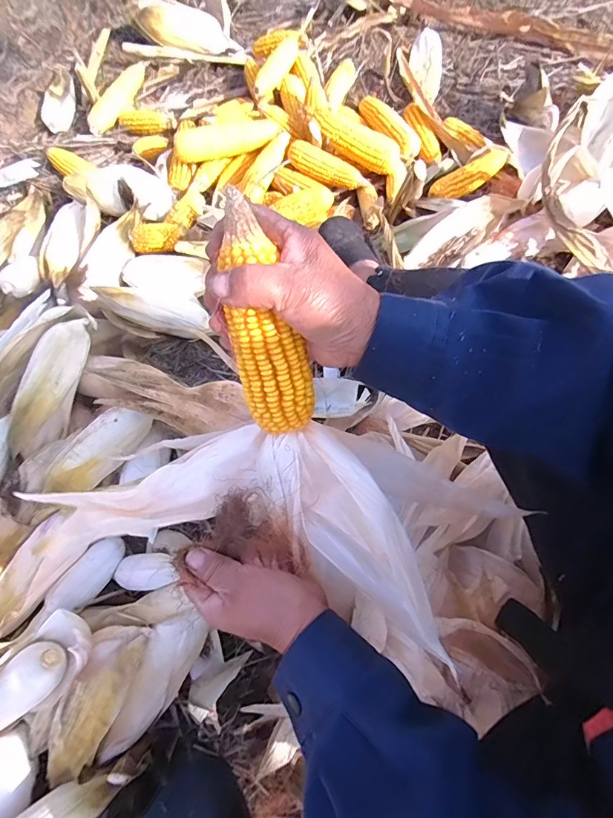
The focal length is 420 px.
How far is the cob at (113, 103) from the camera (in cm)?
89.6
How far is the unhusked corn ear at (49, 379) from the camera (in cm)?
58.3
